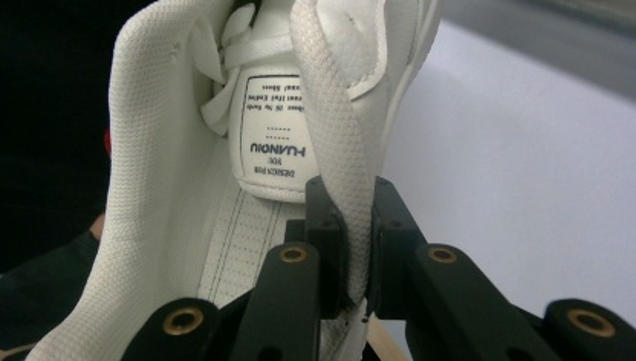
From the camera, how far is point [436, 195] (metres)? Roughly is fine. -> 0.28 m
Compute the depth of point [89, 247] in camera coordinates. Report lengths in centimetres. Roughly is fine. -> 48 cm
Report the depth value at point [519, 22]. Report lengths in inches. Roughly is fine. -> 11 in
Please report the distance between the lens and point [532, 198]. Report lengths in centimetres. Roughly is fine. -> 24 cm
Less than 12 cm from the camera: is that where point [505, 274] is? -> No
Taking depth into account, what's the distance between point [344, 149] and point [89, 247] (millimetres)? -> 536 mm
